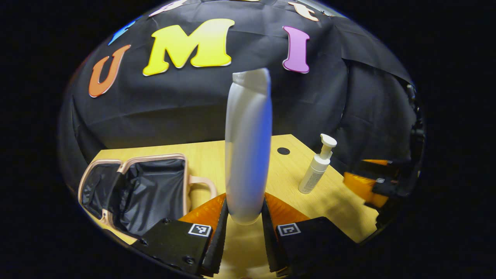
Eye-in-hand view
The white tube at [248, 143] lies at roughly 8 cm from the camera.
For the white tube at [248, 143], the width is 3 cm.
